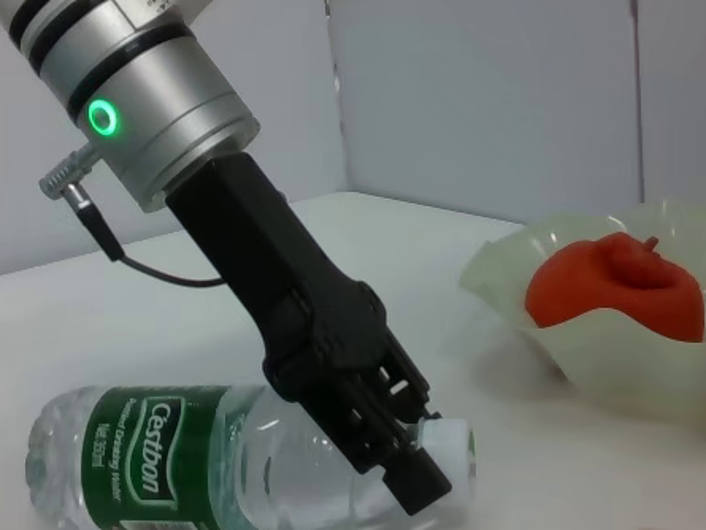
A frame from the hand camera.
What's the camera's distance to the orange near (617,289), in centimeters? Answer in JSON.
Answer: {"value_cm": 47.5}
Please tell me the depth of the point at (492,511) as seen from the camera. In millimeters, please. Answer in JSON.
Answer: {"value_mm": 385}
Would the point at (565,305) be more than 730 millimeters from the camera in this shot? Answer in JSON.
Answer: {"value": false}
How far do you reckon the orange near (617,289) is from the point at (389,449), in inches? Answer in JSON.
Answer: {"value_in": 7.6}
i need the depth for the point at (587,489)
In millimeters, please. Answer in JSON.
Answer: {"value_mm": 395}
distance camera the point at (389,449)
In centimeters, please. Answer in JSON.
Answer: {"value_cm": 32.9}
